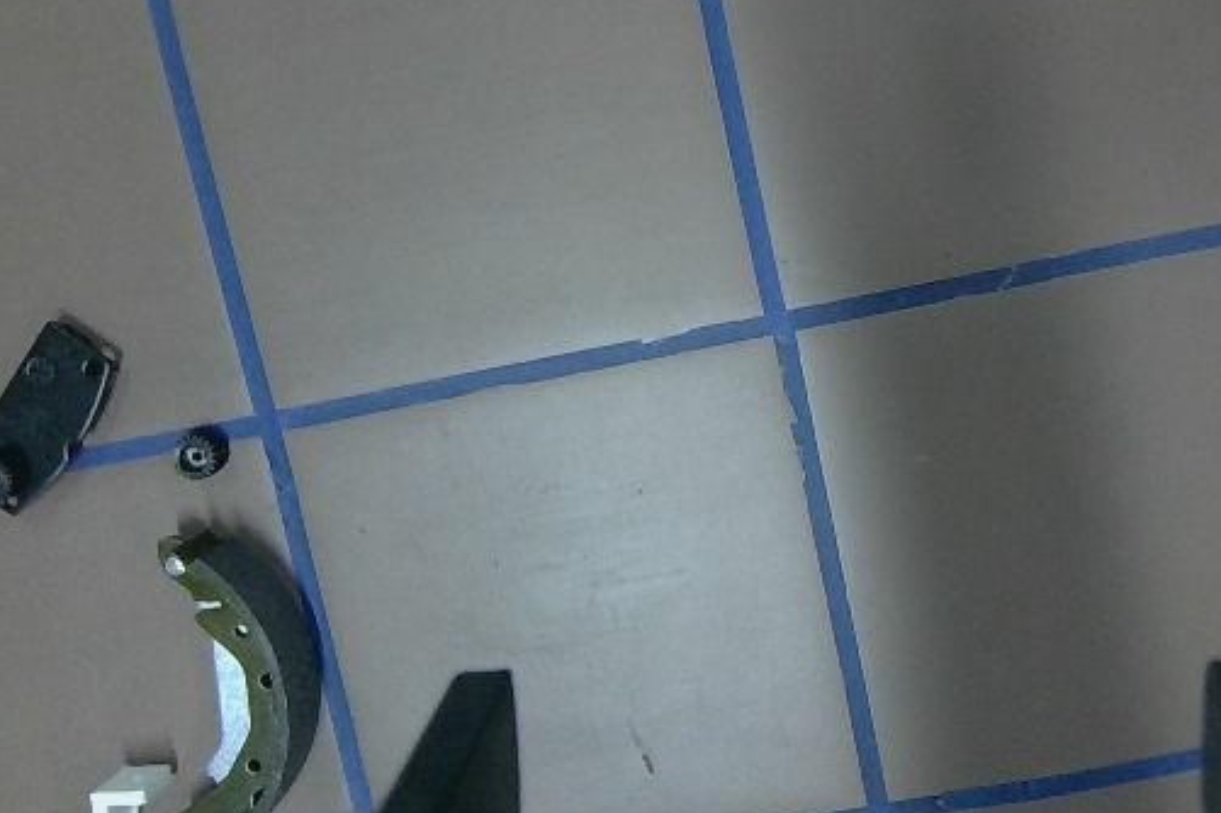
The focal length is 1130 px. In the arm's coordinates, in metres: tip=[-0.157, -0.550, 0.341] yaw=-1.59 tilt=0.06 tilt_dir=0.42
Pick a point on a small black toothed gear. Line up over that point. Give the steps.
Small black toothed gear: pixel (205, 449)
Spot straight below the gripper: (818, 364)
Gap right in the image ~ -0.278 m
Gap up in the image ~ -0.031 m
Image right, in the arm's axes = (cos(yaw), sin(yaw)) = (cos(-1.59), sin(-1.59)) = (-0.019, -1.000)
Image up, in the arm's axes = (-sin(yaw), cos(yaw)) = (1.000, -0.019)
Move = gap right * image right + gap up * image up = -0.278 * (-0.019, -1.000) + (-0.031) * (1.000, -0.019) = (-0.026, 0.279) m
Target = tip + move = (-0.157, -0.550) + (-0.026, 0.279) = (-0.183, -0.271) m
Distance to move = sqrt((-0.026)**2 + 0.279**2) = 0.280 m
Lined up before moving (within 0.02 m)? 0.280 >= 0.02, so no
